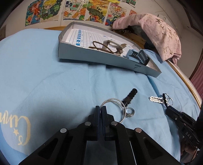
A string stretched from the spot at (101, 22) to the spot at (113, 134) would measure 111.7 cm.
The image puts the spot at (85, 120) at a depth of 9.6 cm.
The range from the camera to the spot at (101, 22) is 74.1 cm.
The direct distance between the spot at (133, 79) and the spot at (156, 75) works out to 14.0 cm.
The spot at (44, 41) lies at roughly 13.1 cm from the camera.
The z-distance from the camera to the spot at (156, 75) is 23.6 cm.
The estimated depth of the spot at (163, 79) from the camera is 24.1 cm.
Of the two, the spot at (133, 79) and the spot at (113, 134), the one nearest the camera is the spot at (113, 134).
